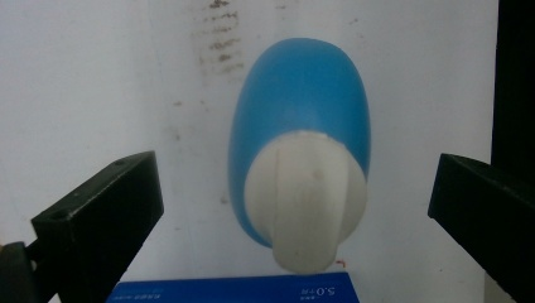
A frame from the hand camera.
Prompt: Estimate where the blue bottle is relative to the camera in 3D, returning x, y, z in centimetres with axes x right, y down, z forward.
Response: (0.8, -0.1, 7.0)

